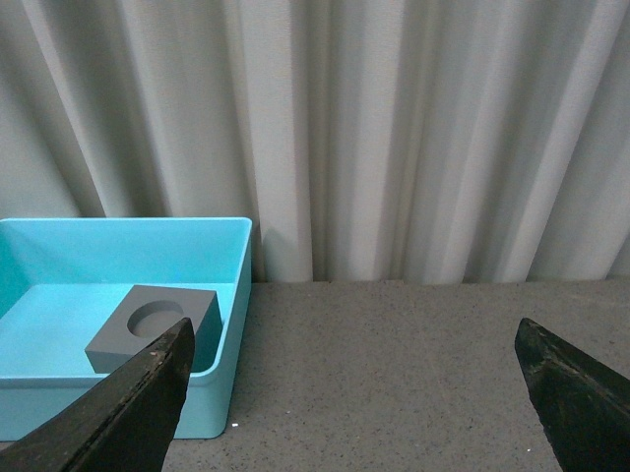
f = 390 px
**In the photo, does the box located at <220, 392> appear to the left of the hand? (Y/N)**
Y.

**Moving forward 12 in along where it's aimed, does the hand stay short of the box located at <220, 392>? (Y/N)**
N.

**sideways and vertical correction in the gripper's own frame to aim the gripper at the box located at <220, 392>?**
Left 3.5 in, then down 8.2 in.

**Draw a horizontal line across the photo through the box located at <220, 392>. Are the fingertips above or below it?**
Above.

